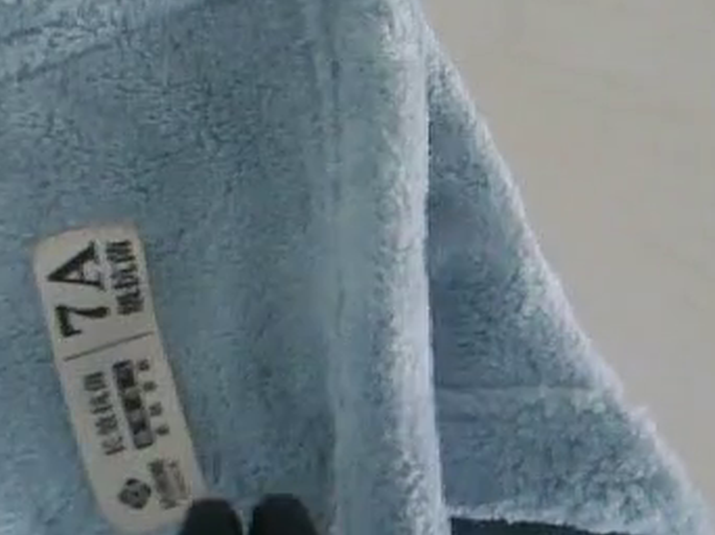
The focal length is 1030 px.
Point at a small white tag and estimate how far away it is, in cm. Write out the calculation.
Position in the image: (130, 431)
Endpoints: (79, 231), (156, 526)
Apparent size = √((156 - 79)² + (526 - 231)²) = 305 px
Actual size ≈ 5.8 cm
Distance = focal length × actual size / apparent size = 1030 × 5.8 / 305 = 19.6 cm
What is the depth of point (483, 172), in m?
0.19
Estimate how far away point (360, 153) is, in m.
0.18
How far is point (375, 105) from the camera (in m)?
0.18
